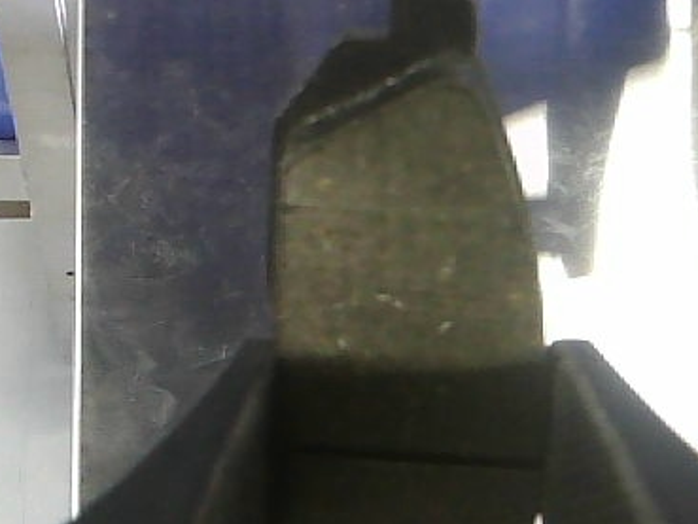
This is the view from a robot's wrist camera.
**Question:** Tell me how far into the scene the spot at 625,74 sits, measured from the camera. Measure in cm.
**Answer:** ~46.7 cm

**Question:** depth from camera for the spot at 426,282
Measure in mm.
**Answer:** ~108 mm

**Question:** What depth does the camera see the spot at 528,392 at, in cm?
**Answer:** ~11.2 cm

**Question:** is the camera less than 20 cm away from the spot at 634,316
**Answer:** No

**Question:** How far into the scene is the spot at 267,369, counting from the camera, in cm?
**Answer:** ~11.3 cm

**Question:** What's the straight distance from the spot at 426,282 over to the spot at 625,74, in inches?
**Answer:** ~15.6 in

